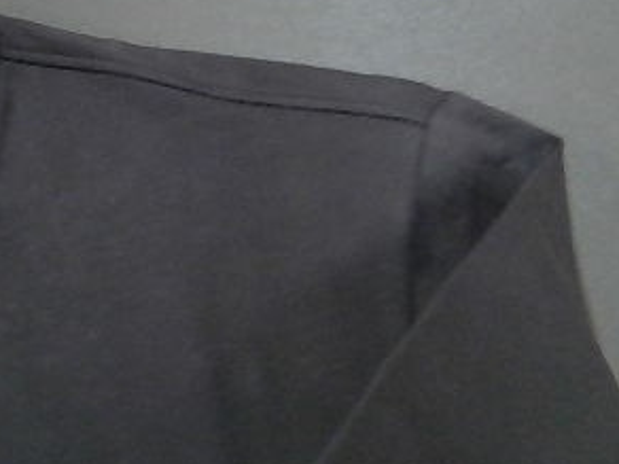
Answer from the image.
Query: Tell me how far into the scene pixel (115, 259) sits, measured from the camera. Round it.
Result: 26cm.
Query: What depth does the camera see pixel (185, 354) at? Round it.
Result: 25cm.
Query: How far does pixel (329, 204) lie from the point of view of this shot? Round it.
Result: 27cm.
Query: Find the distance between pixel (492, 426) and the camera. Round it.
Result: 24cm.
